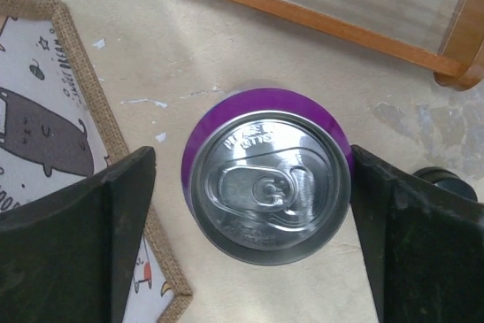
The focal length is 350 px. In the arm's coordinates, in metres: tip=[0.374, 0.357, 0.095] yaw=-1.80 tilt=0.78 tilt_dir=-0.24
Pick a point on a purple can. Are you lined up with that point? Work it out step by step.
Purple can: at (268, 191)
Where the gripper would land if lowered vertically: (249, 152)
Offset right in the image ~ 0.006 m
Offset up in the image ~ -0.007 m
Image right, in the arm's axes = (cos(yaw), sin(yaw)) = (cos(-1.80), sin(-1.80)) = (-0.227, -0.974)
Image up, in the arm's axes = (-sin(yaw), cos(yaw)) = (0.974, -0.227)
Move = offset right * image right + offset up * image up = 0.006 * (-0.227, -0.974) + (-0.007) * (0.974, -0.227) = (-0.008, -0.004) m
Target = tip + move = (0.374, 0.357) + (-0.008, -0.004) = (0.366, 0.353) m
Distance to move = sqrt((-0.008)**2 + (-0.004)**2) = 0.009 m
Lined up (within 0.02 m)? 0.009 < 0.02, so yes
